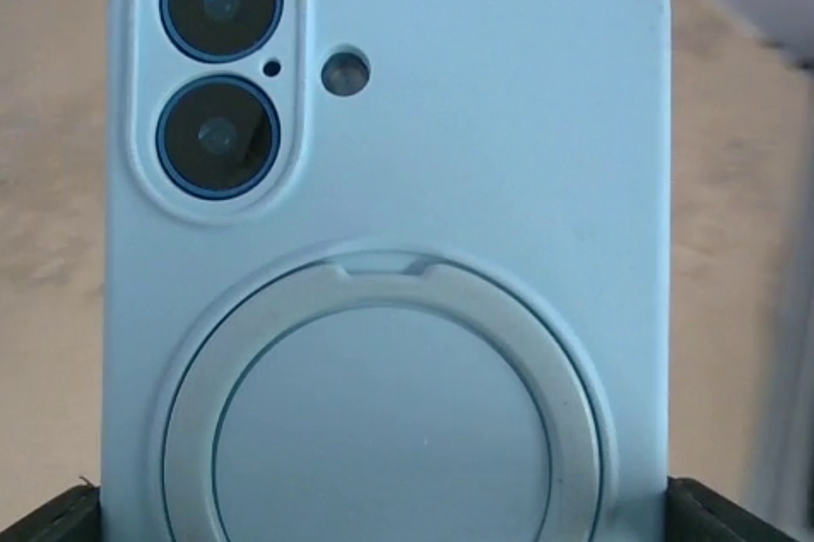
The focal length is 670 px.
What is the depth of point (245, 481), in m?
0.084
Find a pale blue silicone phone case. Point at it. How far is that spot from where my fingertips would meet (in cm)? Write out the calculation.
Where the fingertips would meet: pixel (380, 520), depth ≈ 9.5 cm
Pale blue silicone phone case: pixel (389, 212), depth ≈ 8.6 cm
Ahead = object depth − fingertip depth = 8.6 − 9.5 = -0.9 cm
Right of the fingertips ≈ 0.1 cm
Down from the fingertips ≈ -4.3 cm
Straight-line distance = √(ahead² + right² + down²) = √((-0.9)² + 0.1² + (-4.3)²) = 4.4 cm
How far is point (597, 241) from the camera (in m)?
0.087
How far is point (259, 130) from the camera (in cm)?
8.6
